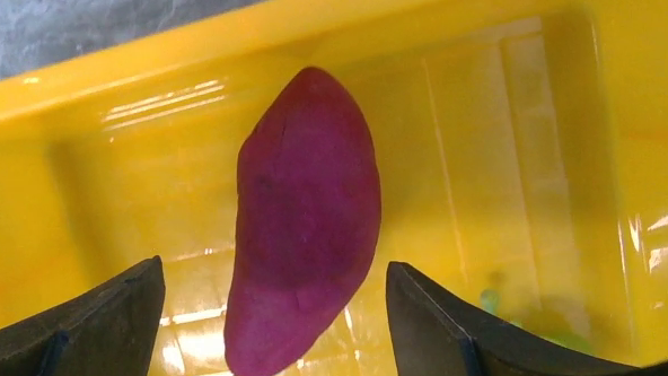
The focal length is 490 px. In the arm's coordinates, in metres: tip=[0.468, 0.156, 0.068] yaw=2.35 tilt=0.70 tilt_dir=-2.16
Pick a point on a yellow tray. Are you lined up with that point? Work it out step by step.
Yellow tray: at (550, 66)
Where the gripper would land, going straight down: (280, 264)
Gap right in the picture ≈ 0.090 m
Gap up in the picture ≈ 0.066 m
Picture right, in the arm's axes = (cos(yaw), sin(yaw)) = (cos(2.35), sin(2.35)) = (-0.703, 0.711)
Picture up, in the arm's axes = (-sin(yaw), cos(yaw)) = (-0.711, -0.703)
Move = gap right × picture right + gap up × picture up = 0.090 × (-0.703, 0.711) + 0.066 × (-0.711, -0.703) = (-0.110, 0.018) m
Target = tip + move = (0.468, 0.156) + (-0.110, 0.018) = (0.358, 0.174) m
Distance to move = √((-0.110)² + 0.018²) = 0.111 m
Lined up (within 0.02 m)? 0.111 ≥ 0.02, so no
